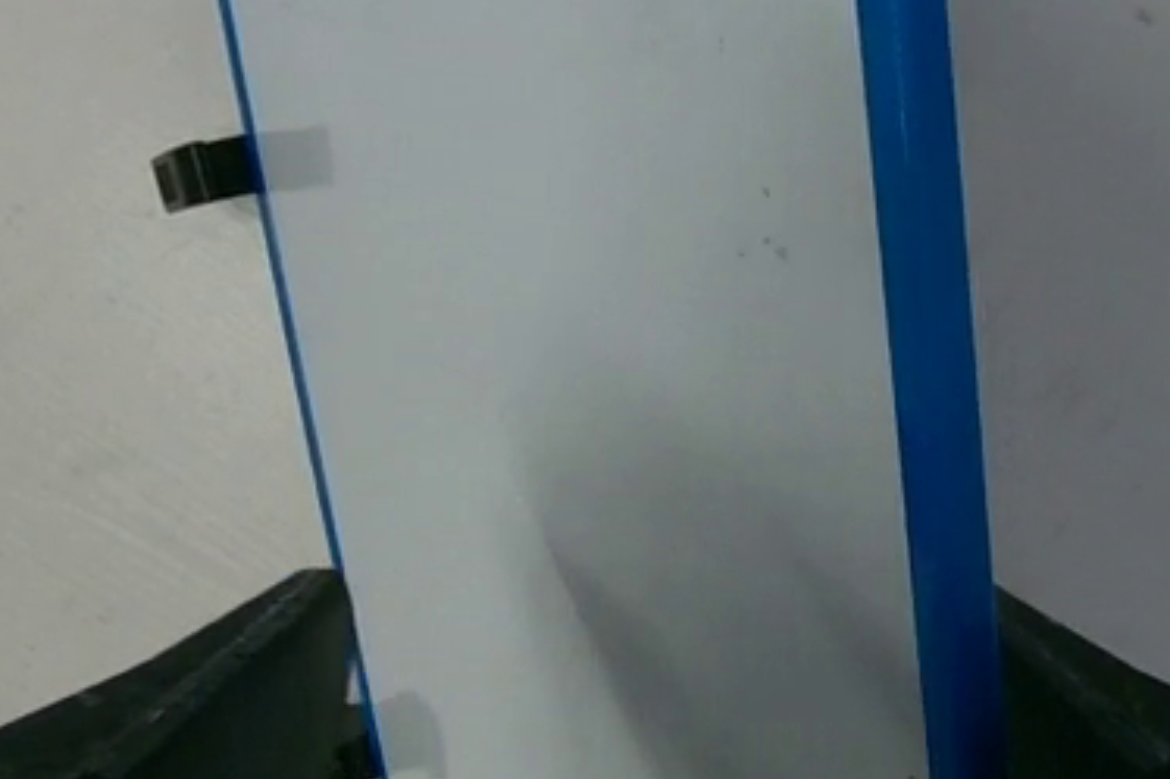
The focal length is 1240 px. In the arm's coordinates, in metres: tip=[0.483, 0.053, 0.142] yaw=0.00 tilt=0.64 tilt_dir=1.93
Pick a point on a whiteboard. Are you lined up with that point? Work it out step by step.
Whiteboard: at (627, 392)
Where the gripper would land if lowered straight down: (652, 519)
Gap right in the image ≈ -0.004 m
Gap up in the image ≈ 0.017 m
Image right, in the arm's axes = (cos(yaw), sin(yaw)) = (cos(0.00), sin(0.00)) = (1.000, 0.000)
Image up, in the arm's axes = (-sin(yaw), cos(yaw)) = (0.000, 1.000)
Move = gap right × image right + gap up × image up = -0.004 × (1.000, 0.000) + 0.017 × (0.000, 1.000) = (-0.004, 0.017) m
Goal = tip + move = (0.483, 0.053) + (-0.004, 0.017) = (0.479, 0.070) m
Distance to move = √((-0.004)² + 0.017²) = 0.017 m
Lined up (within 0.02 m)? 0.017 < 0.02, so yes
